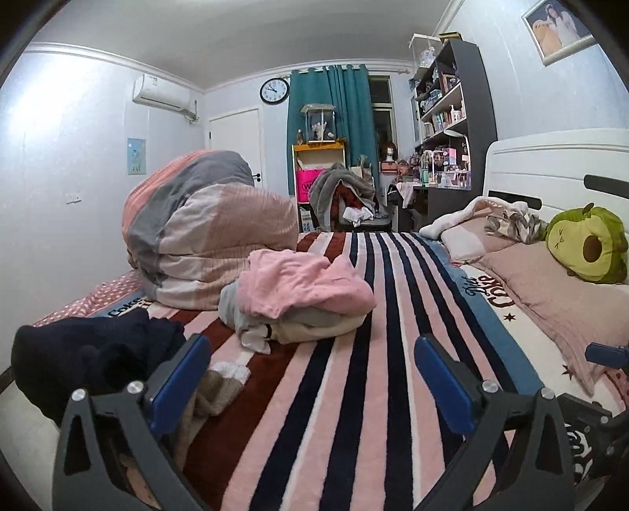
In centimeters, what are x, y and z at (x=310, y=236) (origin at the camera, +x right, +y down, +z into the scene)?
(-1.4, -15.7, 133.3)

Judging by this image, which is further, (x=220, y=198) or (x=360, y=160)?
(x=360, y=160)

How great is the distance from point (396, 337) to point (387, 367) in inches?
3.92

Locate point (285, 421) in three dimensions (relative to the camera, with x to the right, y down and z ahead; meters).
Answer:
(-0.038, 0.216, 0.281)

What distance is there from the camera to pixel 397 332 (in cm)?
48.1

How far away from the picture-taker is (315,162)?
2803 millimetres

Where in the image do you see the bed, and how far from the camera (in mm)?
[354,393], 329 mm

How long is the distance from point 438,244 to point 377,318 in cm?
75.0

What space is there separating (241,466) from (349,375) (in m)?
0.228

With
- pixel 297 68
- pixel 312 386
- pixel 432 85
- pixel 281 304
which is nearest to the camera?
pixel 312 386

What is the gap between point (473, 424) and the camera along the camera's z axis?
5.5 cm

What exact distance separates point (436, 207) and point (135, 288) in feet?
5.520

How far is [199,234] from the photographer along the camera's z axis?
614 mm

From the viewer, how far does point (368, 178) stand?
8.897 feet

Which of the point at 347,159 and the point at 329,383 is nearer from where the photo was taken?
the point at 329,383

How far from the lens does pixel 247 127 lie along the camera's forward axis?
289.3 centimetres

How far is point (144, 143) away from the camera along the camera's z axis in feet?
6.335

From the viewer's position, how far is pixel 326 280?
0.460 m
